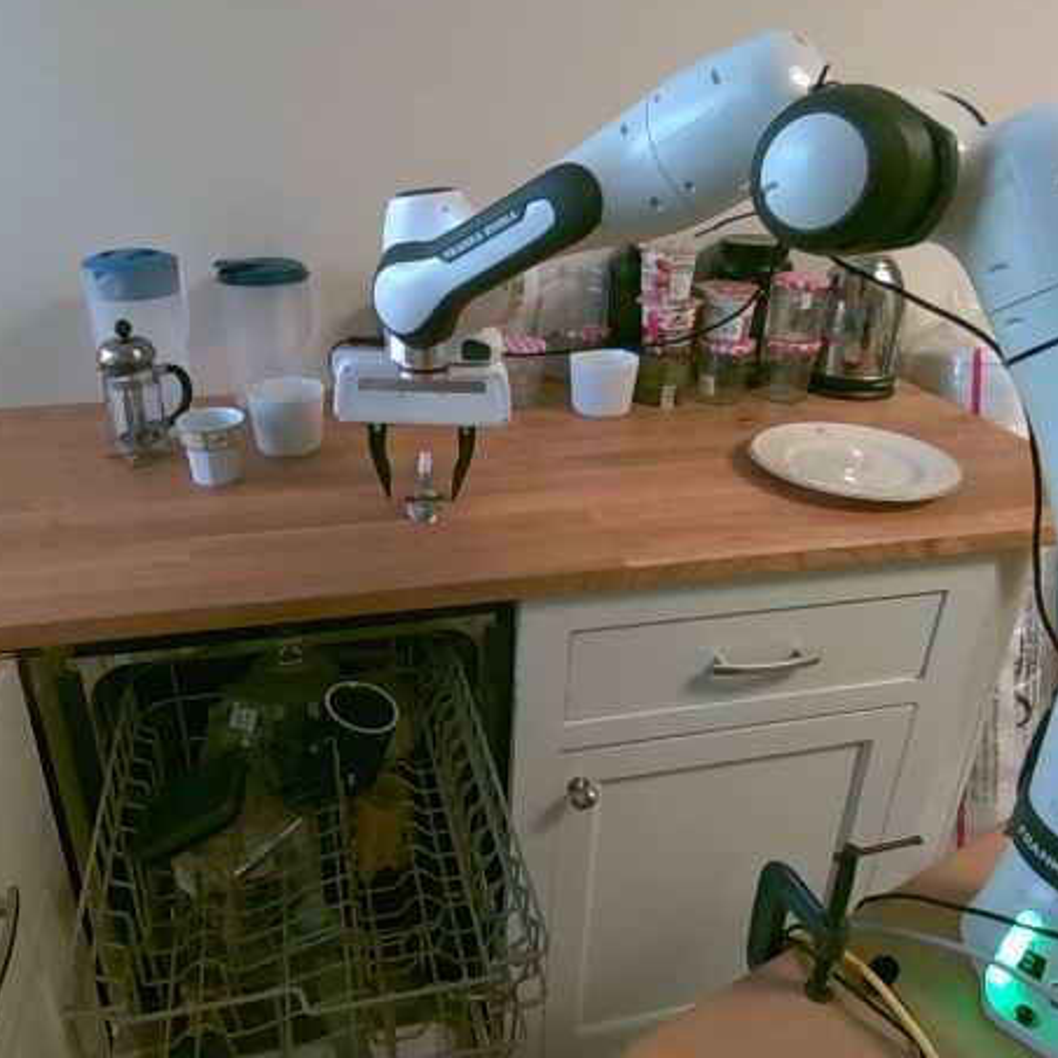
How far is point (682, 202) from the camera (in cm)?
72.1
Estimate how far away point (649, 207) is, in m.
0.731
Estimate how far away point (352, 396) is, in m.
1.049
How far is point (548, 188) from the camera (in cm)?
74.2
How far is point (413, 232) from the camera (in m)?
0.941
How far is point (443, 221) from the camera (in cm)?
93.2
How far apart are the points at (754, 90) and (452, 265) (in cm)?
27.6
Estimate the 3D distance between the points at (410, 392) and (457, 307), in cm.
22.0
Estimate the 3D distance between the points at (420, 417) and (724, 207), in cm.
42.9
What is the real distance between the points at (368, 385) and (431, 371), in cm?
7.6
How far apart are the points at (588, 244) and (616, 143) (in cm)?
7.9
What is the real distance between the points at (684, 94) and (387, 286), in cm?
30.1
